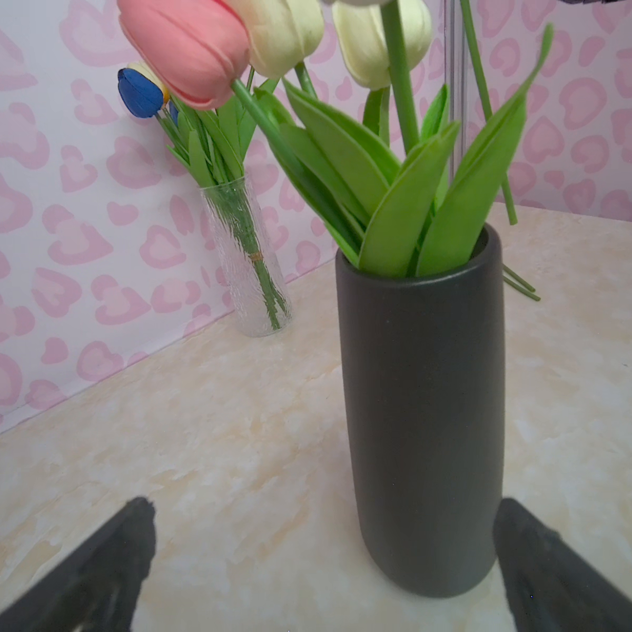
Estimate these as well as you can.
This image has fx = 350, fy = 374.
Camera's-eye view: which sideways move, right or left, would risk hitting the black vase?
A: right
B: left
A: right
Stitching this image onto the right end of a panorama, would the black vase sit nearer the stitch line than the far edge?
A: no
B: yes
A: no
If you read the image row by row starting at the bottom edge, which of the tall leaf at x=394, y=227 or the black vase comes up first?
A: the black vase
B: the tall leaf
A: the black vase
